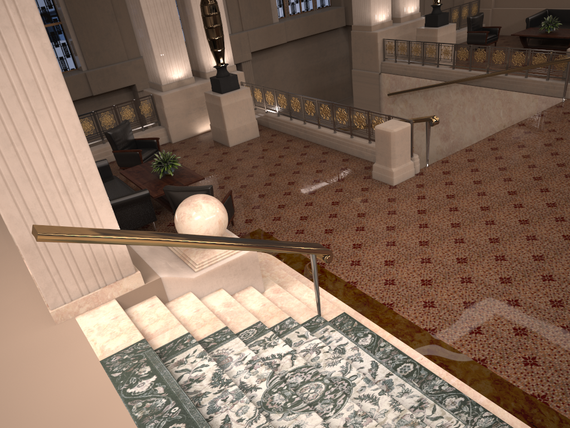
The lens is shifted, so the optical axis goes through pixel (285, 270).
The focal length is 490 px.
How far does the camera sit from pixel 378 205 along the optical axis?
675cm

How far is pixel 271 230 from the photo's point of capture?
21.6 ft

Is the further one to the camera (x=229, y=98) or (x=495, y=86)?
(x=495, y=86)

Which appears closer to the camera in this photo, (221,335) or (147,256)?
(221,335)

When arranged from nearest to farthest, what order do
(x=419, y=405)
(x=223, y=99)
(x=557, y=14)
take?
(x=419, y=405) → (x=223, y=99) → (x=557, y=14)

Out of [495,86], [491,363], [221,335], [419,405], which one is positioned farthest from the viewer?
[495,86]

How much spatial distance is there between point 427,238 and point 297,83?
52.1 ft

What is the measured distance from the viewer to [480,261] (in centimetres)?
536

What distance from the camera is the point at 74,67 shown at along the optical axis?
1545cm

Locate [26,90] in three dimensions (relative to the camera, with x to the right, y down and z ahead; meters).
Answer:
(-1.63, -1.14, 3.10)

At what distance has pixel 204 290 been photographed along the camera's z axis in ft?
14.7

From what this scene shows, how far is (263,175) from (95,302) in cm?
479

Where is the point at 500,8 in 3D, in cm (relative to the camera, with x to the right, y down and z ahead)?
(624, -758, 1419)

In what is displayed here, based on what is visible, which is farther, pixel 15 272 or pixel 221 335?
pixel 15 272

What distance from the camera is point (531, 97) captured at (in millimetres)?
9717

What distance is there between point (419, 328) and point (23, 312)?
3471mm

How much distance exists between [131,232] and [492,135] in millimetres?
6984

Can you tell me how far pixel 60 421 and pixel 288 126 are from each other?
306 inches

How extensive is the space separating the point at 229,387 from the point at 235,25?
17.0 metres

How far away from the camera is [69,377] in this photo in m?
3.29

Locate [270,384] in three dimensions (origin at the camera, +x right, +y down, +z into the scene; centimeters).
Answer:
(-10, 78, 335)

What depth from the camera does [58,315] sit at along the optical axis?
378cm

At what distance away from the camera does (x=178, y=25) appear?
968 cm
